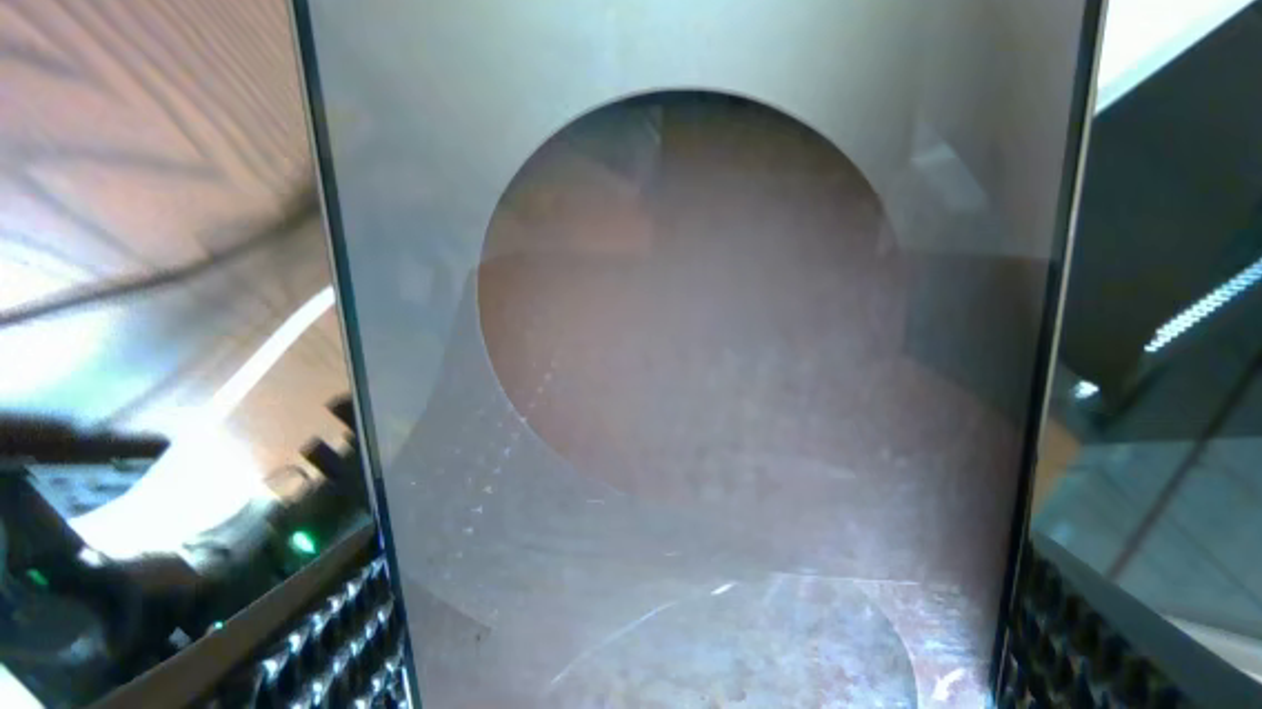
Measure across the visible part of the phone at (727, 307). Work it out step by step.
True size ≈ 8.1 cm
Edges: (341, 307), (1056, 307)
Size in pixels = 1056 − 341 = 715 px
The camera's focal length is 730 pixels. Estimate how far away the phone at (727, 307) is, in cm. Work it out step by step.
Depth = focal length × true size / size in pixels = 730 × 8.1 / 715 = 8.3 cm
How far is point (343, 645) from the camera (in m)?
0.07
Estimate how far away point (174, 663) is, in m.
0.06
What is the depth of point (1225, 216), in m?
1.10
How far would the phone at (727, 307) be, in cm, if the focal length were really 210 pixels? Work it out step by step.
Depth = focal length × true size / size in pixels = 210 × 8.1 / 715 = 2.4 cm
